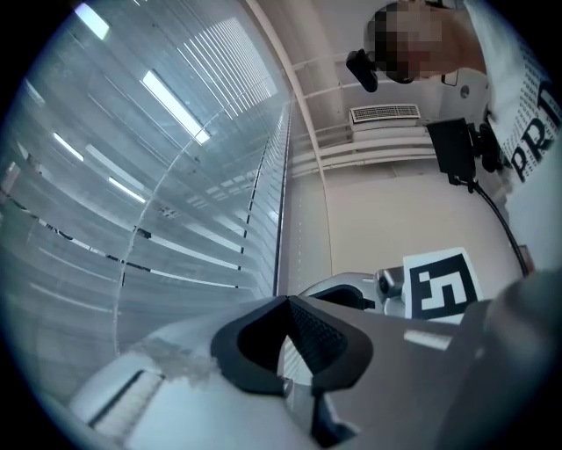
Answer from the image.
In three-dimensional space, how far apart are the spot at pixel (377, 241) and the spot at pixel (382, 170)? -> The actual distance between the spot at pixel (377, 241) and the spot at pixel (382, 170) is close to 1.254 metres.
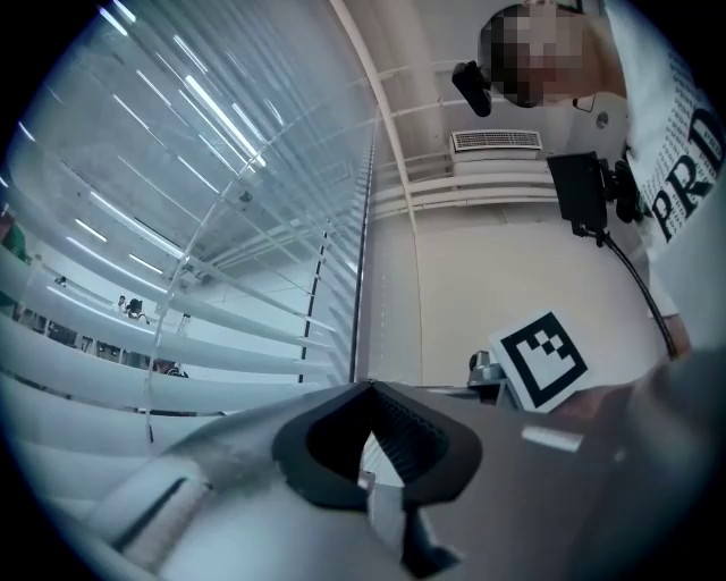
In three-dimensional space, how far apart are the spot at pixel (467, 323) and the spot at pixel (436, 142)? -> The actual distance between the spot at pixel (467, 323) and the spot at pixel (436, 142) is close to 2.054 metres.
